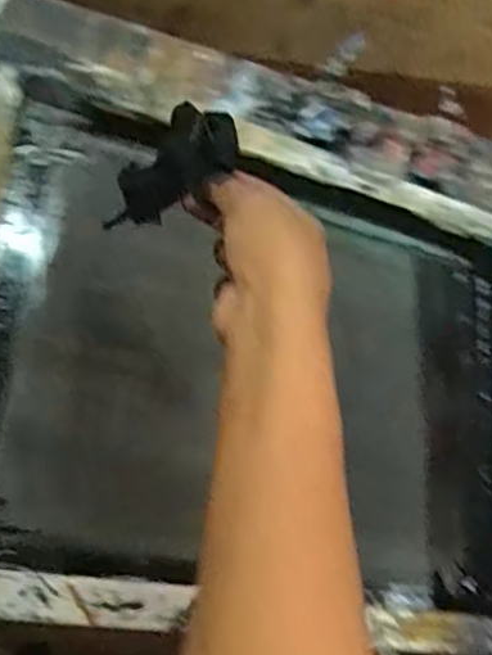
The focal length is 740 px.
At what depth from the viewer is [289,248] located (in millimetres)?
368

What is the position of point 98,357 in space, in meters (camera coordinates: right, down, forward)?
(-0.108, 0.024, 0.542)

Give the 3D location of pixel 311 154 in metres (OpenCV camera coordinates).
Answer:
(0.057, -0.147, 0.662)

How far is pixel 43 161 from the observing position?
0.58 metres

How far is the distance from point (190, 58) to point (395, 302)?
411 millimetres

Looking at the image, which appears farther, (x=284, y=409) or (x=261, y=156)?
(x=261, y=156)

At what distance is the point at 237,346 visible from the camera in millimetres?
379

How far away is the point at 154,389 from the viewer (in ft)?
1.78

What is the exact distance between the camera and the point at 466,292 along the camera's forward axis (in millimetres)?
736

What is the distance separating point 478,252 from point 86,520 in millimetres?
471

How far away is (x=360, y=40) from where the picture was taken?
1969mm

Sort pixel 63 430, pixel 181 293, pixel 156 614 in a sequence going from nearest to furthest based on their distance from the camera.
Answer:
1. pixel 156 614
2. pixel 63 430
3. pixel 181 293

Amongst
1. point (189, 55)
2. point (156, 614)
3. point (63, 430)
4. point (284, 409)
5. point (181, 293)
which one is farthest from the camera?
point (189, 55)

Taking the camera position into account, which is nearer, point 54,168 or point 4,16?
point 54,168

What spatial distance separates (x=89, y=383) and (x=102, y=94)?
22.5 centimetres

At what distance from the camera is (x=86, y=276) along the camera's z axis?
1.847 feet

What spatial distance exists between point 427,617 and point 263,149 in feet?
1.30

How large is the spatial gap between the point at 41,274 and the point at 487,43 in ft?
5.62

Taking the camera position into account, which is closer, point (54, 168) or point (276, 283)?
point (276, 283)

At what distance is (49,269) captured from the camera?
1.815 ft

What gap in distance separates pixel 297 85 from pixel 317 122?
0.236 ft

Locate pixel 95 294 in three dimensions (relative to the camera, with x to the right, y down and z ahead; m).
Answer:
(-0.112, -0.022, 0.561)

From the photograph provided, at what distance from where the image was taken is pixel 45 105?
57.7cm
